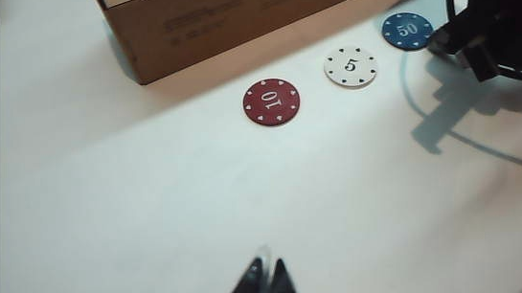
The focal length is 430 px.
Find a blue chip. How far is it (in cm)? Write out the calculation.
Location: (408, 31)
Endpoints: (385, 20), (427, 41)
Span in the image = √((427 - 385)² + (41 - 20)²) = 47 px
Physical span ≈ 3.6 cm
Depth = focal length · physical span / span in the image = 430 · 3.6 / 47 = 32.9 cm
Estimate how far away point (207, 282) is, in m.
0.22
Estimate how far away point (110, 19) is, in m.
0.26
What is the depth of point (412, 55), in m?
0.32
